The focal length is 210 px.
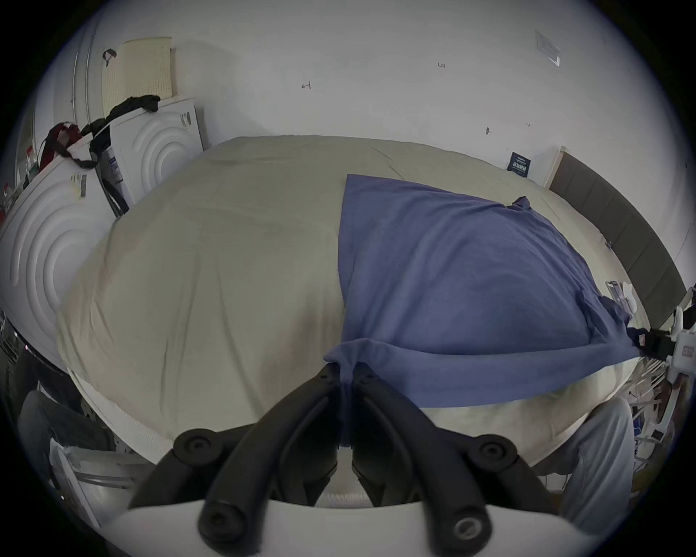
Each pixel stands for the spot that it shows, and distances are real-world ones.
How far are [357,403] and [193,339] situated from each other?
7.75 inches

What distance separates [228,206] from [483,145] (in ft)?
4.146

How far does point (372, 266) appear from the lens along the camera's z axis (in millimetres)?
239

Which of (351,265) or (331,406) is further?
(351,265)

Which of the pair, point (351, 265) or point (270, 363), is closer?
point (270, 363)

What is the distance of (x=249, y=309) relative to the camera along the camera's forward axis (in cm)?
20.6

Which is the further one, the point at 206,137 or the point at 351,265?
the point at 206,137

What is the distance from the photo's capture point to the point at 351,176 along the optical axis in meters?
0.411

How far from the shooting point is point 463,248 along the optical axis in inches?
10.21

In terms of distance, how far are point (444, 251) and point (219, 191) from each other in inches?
18.58

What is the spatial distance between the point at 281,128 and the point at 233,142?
0.270 meters

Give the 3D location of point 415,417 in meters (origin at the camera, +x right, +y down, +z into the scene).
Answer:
(0.024, 0.050, 0.060)

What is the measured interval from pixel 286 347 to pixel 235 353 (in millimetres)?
53

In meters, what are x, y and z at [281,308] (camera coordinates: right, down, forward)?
(-0.071, 0.030, 0.210)

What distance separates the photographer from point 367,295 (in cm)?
21.3

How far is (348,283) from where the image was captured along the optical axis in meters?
0.235

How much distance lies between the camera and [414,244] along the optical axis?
0.864 feet

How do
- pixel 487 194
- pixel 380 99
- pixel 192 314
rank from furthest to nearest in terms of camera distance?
pixel 380 99 > pixel 487 194 > pixel 192 314

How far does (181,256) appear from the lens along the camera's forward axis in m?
0.251

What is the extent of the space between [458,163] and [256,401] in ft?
3.019

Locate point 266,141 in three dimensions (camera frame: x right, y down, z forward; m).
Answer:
(-0.353, -0.590, 0.707)

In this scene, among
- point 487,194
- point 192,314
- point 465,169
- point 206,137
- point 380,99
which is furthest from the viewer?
point 206,137

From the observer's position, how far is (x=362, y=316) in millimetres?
198
